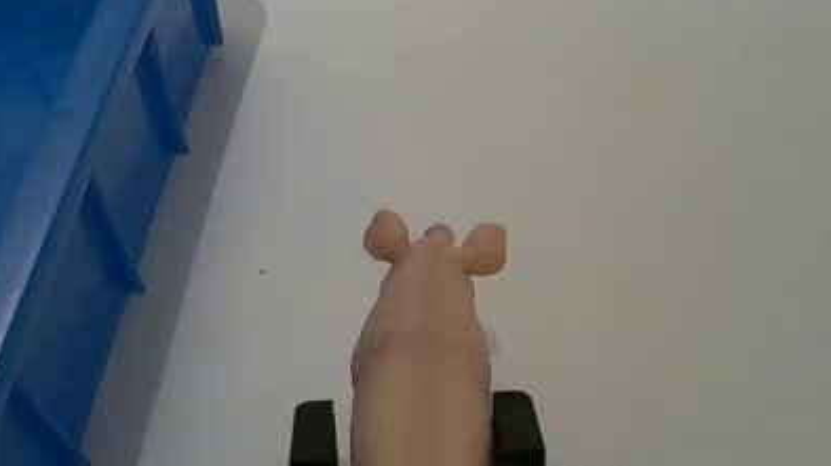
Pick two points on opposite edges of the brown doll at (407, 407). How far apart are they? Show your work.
Actual span ≈ 2.6 cm
Edges: (356, 406), (488, 409)
Span in the image = √((488 − 356)² + (409 − 406)²) = 132 px
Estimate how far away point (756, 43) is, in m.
0.292
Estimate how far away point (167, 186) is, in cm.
24.2
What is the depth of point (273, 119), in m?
0.260
